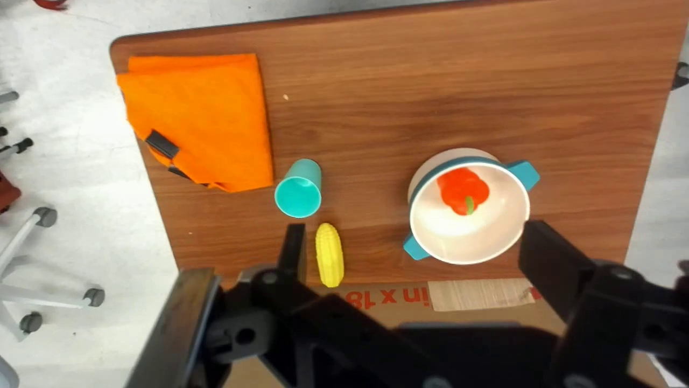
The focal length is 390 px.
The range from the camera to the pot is 48.7 cm.
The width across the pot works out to 13.1 cm.
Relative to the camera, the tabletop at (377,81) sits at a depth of 43.7 cm.
